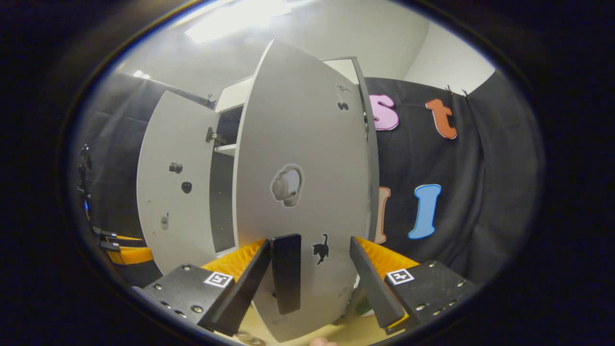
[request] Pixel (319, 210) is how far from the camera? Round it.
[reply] roughly 19 centimeters
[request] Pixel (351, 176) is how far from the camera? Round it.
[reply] roughly 24 centimeters
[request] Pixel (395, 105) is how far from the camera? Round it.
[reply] roughly 57 centimeters
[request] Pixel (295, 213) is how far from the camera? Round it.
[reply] roughly 17 centimeters
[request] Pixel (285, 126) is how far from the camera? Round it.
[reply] roughly 17 centimeters
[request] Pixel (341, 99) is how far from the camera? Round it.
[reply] roughly 24 centimeters
